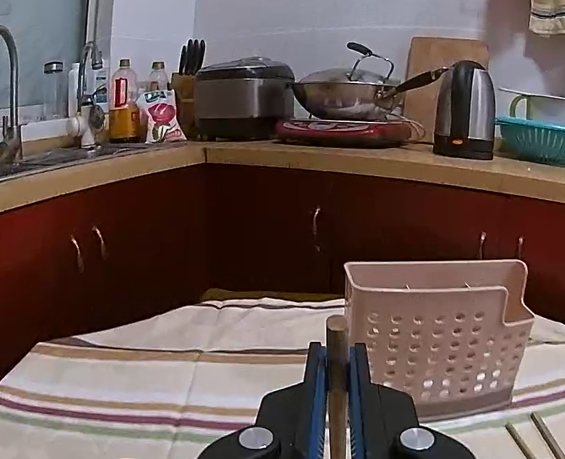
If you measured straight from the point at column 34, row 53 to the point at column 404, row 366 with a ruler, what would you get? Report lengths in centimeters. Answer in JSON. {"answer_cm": 153.1}
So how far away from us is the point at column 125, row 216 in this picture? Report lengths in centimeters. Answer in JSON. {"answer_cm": 84.8}
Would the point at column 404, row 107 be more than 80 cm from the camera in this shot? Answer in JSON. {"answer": true}
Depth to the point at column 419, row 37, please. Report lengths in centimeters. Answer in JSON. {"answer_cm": 121.1}
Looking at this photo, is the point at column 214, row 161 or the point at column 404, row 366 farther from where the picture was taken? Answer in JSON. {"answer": "point at column 214, row 161"}
